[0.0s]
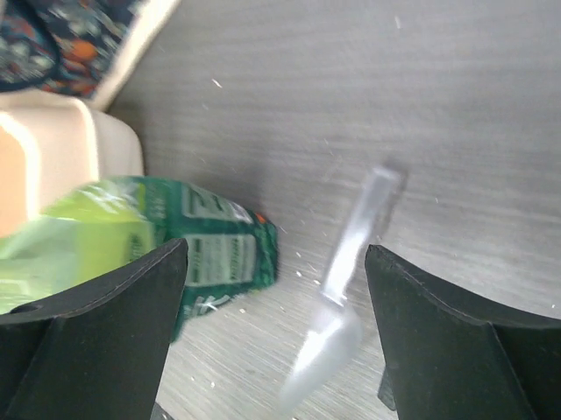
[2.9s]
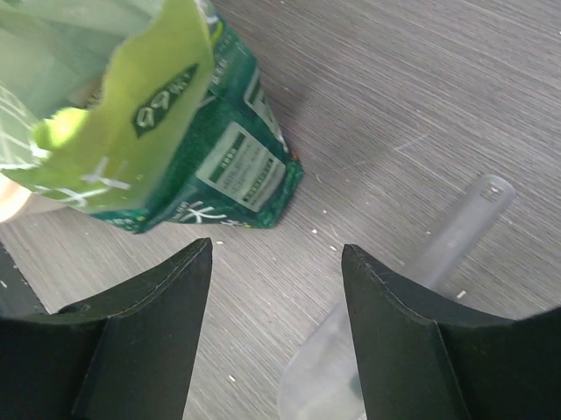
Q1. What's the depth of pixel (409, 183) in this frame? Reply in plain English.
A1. Roughly 27.5 cm.

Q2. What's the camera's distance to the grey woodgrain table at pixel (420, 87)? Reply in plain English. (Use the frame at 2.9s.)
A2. Approximately 28.0 cm.

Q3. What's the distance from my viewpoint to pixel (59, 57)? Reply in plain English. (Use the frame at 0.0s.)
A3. Depth: 42.1 cm.

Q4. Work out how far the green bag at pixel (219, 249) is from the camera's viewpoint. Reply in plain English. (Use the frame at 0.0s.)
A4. It's 31.2 cm away.

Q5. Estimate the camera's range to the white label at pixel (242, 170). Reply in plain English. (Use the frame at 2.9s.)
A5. About 24.1 cm from the camera.

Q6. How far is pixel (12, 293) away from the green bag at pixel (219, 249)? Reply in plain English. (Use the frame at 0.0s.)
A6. Around 15.6 cm.

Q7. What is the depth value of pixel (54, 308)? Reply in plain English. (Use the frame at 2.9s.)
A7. Roughly 40.2 cm.

